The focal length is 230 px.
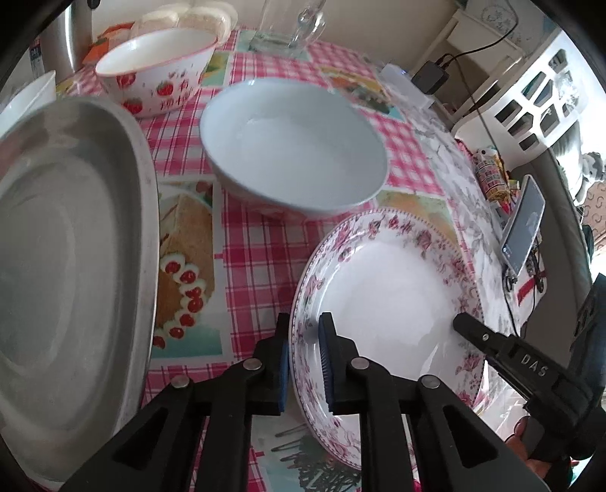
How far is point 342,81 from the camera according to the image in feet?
0.844

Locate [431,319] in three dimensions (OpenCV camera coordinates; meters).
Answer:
(0.103, 0.048, 0.161)

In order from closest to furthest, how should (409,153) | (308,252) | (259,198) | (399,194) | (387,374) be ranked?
(387,374) < (259,198) < (308,252) < (399,194) < (409,153)

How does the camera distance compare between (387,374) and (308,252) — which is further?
(308,252)

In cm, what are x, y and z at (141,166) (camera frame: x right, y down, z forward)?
(-6.7, -3.9, 7.5)

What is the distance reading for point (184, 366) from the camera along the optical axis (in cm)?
10.8

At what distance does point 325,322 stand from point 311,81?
0.931ft

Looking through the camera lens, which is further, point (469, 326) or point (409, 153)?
point (409, 153)

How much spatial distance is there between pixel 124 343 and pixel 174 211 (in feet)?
0.291

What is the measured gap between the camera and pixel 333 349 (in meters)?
0.089

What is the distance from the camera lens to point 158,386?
0.323 ft

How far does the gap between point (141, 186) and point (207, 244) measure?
6.5 centimetres

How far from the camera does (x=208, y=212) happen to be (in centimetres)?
14.1

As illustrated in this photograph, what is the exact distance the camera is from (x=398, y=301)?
0.156 m

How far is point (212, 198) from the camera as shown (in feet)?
0.475

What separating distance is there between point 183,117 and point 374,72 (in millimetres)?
375

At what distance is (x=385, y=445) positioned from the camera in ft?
0.134
